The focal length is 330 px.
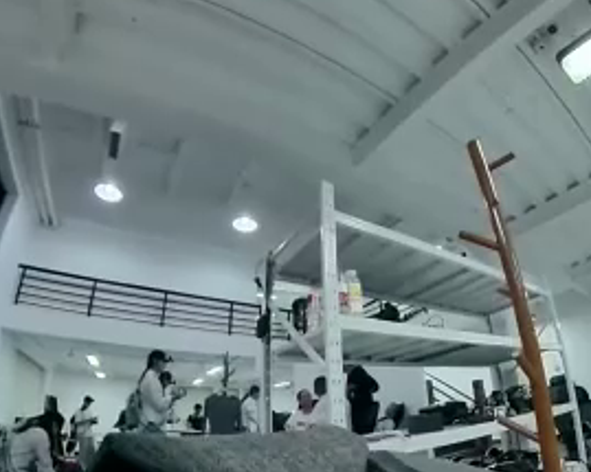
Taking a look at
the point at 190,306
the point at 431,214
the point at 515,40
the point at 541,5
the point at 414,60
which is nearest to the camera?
the point at 541,5

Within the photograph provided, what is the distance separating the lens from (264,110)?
2111mm

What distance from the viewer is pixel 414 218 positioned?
3.076 meters

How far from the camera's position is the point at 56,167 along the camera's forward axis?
482.4 centimetres

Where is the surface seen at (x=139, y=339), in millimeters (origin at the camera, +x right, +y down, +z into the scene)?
(-2946, 1829, 5849)

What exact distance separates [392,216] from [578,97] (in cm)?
185.0

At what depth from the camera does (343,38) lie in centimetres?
167.7

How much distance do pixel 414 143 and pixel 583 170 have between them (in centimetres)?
162.4

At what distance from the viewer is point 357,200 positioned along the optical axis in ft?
9.444

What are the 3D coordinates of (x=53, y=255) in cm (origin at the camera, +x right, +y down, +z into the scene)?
(-448.5, 24.2, 567.2)

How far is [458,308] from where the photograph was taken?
220.2 cm

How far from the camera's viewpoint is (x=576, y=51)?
3.742 feet

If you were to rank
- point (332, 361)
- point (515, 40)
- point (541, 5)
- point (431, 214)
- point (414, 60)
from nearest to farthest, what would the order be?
point (332, 361) → point (541, 5) → point (515, 40) → point (414, 60) → point (431, 214)

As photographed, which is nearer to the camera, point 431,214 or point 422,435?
point 422,435

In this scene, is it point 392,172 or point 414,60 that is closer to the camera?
point 414,60

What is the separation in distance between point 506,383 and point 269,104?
2724mm

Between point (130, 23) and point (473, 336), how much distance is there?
2335mm

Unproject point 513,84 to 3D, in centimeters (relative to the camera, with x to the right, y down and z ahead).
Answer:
(131.2, -100.6, 175.1)

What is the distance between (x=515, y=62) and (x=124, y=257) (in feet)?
20.988

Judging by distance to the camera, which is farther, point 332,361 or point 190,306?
point 190,306

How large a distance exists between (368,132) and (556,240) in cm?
282.0

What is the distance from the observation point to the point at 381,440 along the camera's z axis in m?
0.940

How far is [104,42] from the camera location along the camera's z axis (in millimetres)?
1678
